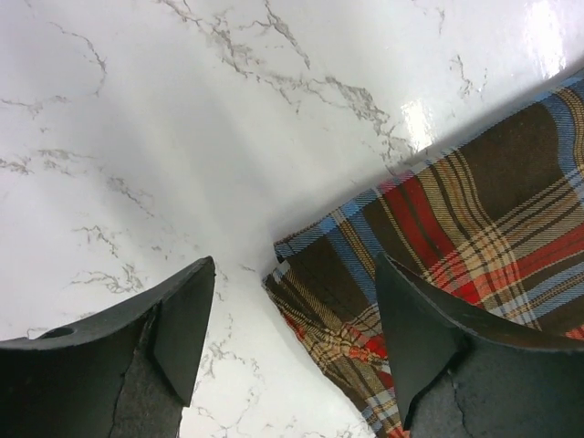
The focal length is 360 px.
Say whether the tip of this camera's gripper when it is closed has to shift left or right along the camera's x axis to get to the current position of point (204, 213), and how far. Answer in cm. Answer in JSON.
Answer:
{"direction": "left", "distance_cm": 4.3}

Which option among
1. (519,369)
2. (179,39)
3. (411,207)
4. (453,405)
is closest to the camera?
(519,369)

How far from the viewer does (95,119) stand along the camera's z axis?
155mm

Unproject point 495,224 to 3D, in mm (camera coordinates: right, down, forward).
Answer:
(97, 2, 173)

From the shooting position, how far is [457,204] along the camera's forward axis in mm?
170

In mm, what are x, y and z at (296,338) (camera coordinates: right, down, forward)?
(-1, 66, 198)

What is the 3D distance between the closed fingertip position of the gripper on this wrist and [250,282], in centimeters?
4.5

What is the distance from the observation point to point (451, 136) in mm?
172

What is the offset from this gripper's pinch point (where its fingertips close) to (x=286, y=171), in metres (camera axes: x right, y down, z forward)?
(-0.004, -0.042, 0.021)

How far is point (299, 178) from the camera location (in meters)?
0.171

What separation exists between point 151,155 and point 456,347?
0.144 metres

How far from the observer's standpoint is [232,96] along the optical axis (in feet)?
0.518

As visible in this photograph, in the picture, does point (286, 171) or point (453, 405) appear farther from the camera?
point (286, 171)

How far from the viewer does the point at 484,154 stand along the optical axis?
0.164m

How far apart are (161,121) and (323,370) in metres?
0.153

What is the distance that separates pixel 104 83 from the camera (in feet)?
0.497

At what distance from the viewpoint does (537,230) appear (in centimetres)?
17.6

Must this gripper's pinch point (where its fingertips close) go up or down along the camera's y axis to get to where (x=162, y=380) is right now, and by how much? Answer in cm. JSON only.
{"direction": "down", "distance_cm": 2.3}

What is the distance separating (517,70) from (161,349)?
0.188 m

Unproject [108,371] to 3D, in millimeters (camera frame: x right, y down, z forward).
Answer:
(-35, 28, 66)

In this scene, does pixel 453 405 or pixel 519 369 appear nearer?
pixel 519 369

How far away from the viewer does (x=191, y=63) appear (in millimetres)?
152

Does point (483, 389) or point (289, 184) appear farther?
point (289, 184)

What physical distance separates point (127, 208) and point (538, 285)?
213 mm

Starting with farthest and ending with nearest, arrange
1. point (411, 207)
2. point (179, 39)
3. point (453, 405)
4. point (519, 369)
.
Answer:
point (411, 207)
point (179, 39)
point (453, 405)
point (519, 369)

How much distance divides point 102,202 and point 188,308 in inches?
3.39

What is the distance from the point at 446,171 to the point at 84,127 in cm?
16.5
